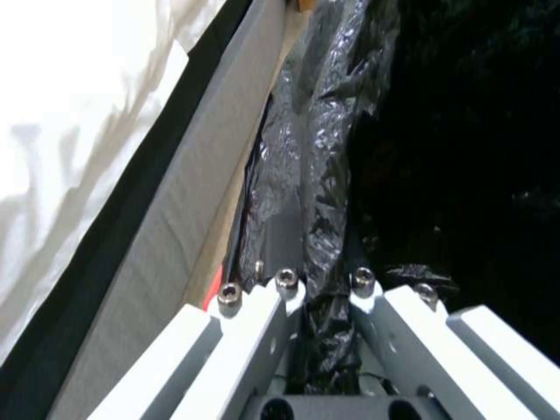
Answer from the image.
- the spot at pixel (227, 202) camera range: 714 millimetres
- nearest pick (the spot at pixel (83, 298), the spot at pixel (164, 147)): the spot at pixel (83, 298)
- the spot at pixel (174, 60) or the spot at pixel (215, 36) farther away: the spot at pixel (215, 36)
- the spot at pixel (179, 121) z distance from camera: 554 millimetres
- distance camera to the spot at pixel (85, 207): 320 millimetres
